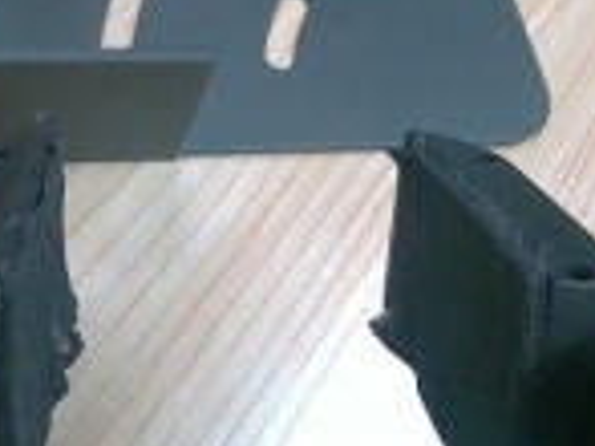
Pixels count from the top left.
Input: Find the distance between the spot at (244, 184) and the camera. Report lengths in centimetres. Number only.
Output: 20
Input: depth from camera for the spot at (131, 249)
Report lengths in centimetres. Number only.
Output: 19
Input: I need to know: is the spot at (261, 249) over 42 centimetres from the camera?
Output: no
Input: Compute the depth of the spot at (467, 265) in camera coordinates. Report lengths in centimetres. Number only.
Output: 9
